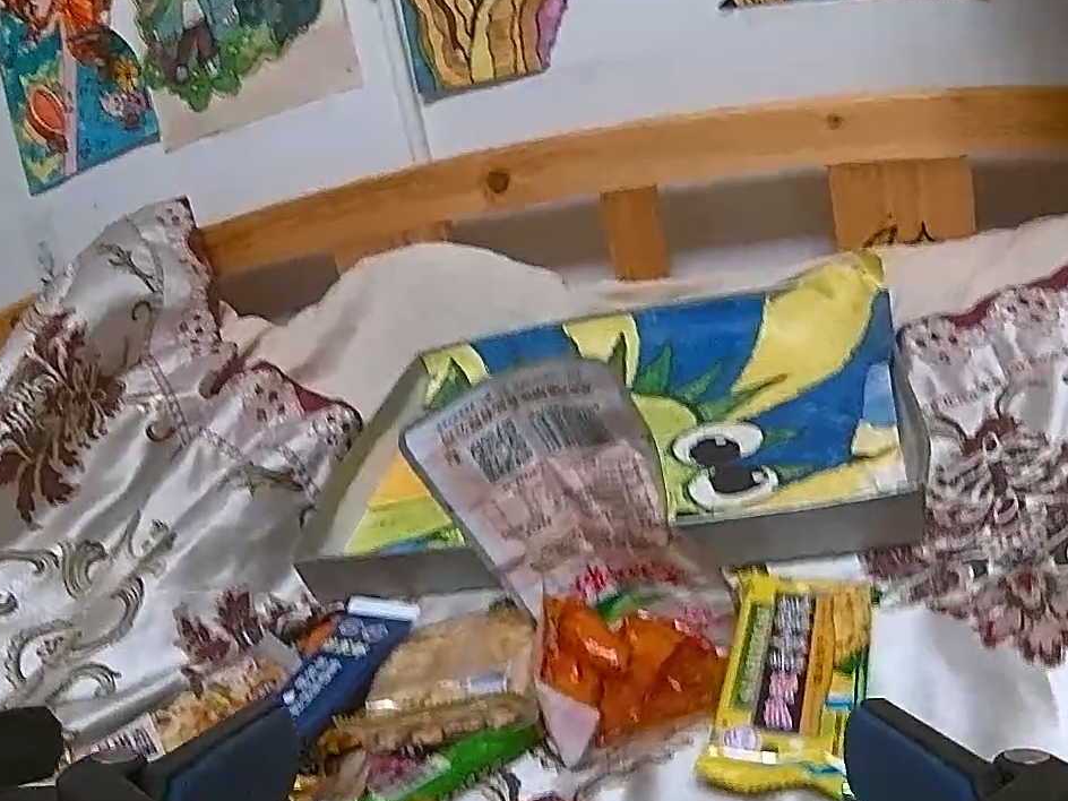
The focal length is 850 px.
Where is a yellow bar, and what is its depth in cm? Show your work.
Position in the image: (789, 685)
Edge pixels: (723, 679), (862, 695)
Apparent size = √((862 − 723)² + (695 − 679)²) = 140 px
True size ≈ 5.0 cm
Depth = focal length × true size ÷ apparent size = 850 × 5.0 ÷ 140 = 30.4 cm
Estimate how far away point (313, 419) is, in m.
0.59
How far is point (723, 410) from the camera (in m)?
0.53
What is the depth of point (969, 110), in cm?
55.5
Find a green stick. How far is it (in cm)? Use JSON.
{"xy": [425, 791], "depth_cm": 30.0}
